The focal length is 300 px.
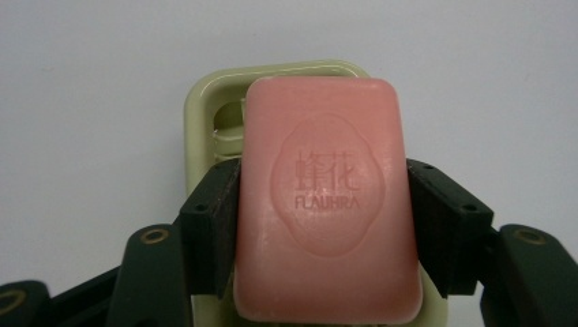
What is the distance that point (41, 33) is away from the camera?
0.169m

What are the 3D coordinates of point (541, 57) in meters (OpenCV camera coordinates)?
(0.161, -0.067, 0.187)

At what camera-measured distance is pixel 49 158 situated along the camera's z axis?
143mm

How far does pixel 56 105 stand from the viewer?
153 millimetres

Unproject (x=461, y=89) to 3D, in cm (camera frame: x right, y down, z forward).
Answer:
(10.2, -4.4, 17.4)

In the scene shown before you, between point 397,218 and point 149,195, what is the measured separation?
4.48 inches

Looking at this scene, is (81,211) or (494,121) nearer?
(81,211)

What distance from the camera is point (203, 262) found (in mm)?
67

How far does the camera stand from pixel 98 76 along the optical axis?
0.528 ft

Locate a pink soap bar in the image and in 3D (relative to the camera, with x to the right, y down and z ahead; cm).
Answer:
(327, 198), at (1.0, 0.9, 7.4)

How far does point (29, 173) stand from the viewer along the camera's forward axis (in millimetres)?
140

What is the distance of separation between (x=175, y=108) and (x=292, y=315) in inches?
4.93

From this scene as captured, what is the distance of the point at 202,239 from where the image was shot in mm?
65

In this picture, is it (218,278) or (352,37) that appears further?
(352,37)

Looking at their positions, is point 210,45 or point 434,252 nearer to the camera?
point 434,252

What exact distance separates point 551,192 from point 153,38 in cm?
23.5

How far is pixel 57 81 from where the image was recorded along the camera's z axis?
0.520 ft

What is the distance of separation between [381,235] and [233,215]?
0.038m

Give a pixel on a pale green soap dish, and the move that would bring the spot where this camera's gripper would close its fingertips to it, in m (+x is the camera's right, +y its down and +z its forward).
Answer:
(206, 115), offset (-0.044, -0.028, 0.011)
